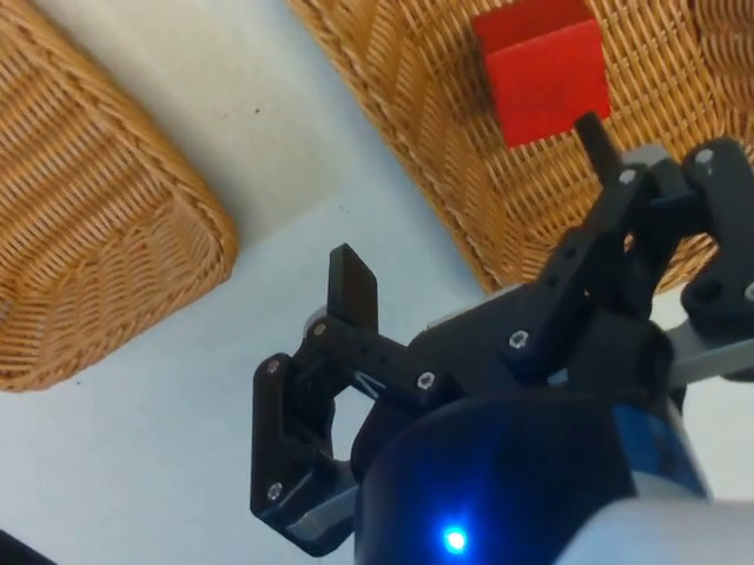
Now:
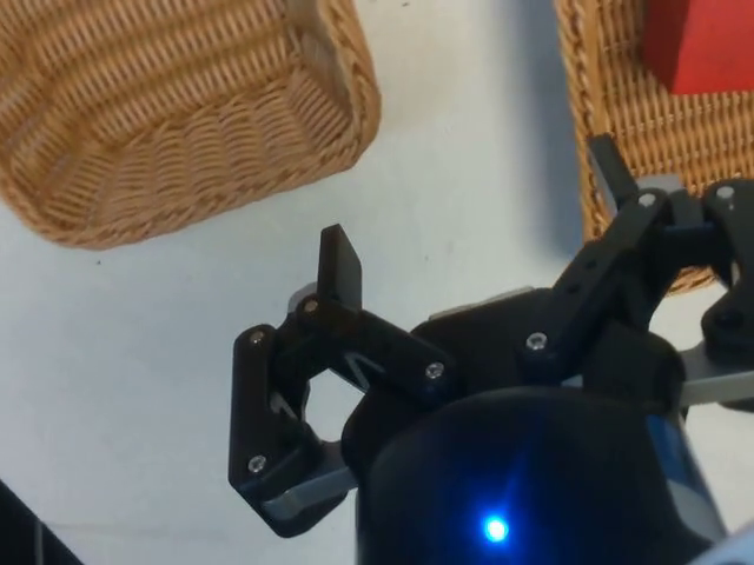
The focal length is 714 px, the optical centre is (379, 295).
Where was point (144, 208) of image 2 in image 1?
[71, 346]
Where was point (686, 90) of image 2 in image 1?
[522, 139]
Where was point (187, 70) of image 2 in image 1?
[84, 215]
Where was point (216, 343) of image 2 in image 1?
[206, 428]
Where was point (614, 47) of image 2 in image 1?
[465, 103]
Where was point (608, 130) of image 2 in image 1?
[491, 174]
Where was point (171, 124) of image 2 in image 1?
[88, 261]
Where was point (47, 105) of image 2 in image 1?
out of view
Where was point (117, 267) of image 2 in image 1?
[96, 383]
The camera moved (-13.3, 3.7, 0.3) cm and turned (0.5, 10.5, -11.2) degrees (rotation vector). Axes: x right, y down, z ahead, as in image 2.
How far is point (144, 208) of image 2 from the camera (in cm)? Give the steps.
Same point in image 1: (71, 346)
Lens distortion: small
With the camera's turn undone = (71, 346) rotated by (-0.5, -10.5, 11.2) degrees = (-104, 277)
Shift in x = -104 - 144 = -248 px
Pixels from centre = -104 - 379 = -483 px
Depth = (focal length * move right - pixels from centre * move ahead) / shift = (714 * (-13.3) - (-483) * 0.3) / (-248) = (-9496.2 - (-144.9)) / (-248) = -9351.3 / (-248) = 37.7 cm
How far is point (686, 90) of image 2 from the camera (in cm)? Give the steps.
Same point in image 1: (522, 139)
Lens distortion: small
With the camera's turn undone = (522, 139) rotated by (-0.5, -10.5, 11.2) degrees = (416, 166)
Shift in x = 416 - 686 = -270 px
Pixels from centre = 416 - 379 = 37 px
Depth = (focal length * move right - pixels from centre * move ahead) / shift = (714 * (-13.3) - 37 * 0.3) / (-270) = (-9496.2 - 11.1) / (-270) = -9507.3 / (-270) = 35.2 cm
